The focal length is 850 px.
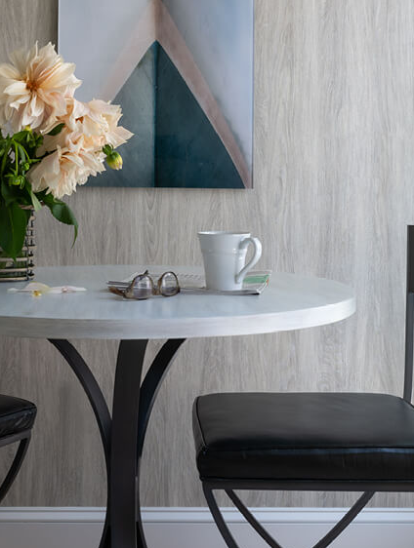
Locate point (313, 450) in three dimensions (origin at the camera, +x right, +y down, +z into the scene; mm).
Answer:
(223, 369, 1780)

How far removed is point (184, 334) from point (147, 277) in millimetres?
293

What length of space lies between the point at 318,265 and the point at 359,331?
0.25 m

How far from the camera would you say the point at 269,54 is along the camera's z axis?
264 centimetres

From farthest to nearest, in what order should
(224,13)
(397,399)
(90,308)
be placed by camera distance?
(224,13) > (397,399) > (90,308)

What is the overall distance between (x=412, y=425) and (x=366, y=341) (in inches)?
32.1

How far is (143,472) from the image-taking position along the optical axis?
8.89 ft

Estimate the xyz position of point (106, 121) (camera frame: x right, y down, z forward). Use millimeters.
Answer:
(-225, -344, 1895)

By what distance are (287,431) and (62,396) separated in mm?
1059

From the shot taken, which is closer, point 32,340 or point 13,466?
point 13,466

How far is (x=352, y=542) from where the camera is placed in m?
2.73

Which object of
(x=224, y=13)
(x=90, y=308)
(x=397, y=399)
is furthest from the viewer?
(x=224, y=13)

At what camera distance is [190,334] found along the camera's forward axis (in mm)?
1519

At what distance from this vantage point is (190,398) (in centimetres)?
271

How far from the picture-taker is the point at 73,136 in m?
1.83

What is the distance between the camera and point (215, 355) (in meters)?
2.70

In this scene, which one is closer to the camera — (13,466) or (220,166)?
(13,466)

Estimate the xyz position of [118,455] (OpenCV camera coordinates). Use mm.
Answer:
(-193, 397, 1839)

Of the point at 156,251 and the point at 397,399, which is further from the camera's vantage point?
the point at 156,251

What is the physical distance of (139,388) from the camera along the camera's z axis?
71.1 inches

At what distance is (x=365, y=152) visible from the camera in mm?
2675

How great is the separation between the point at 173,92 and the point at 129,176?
0.29m

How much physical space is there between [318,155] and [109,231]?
70cm
